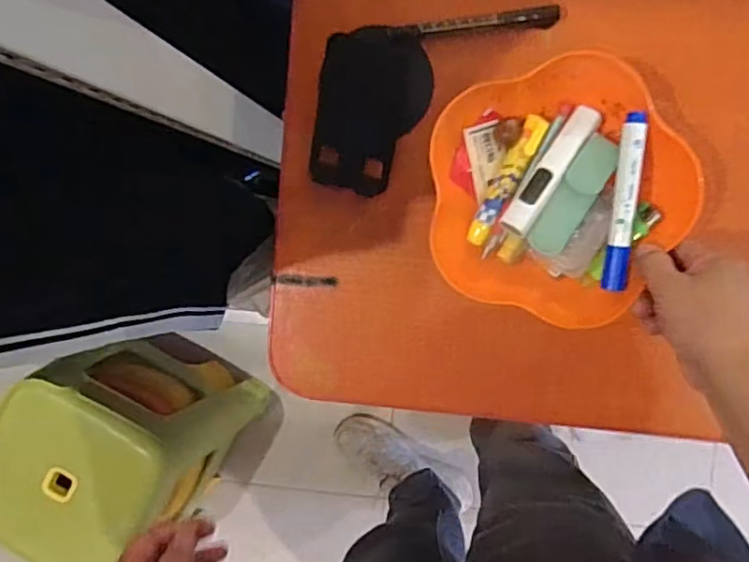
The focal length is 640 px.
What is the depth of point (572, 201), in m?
0.468
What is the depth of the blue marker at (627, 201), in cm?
46.6
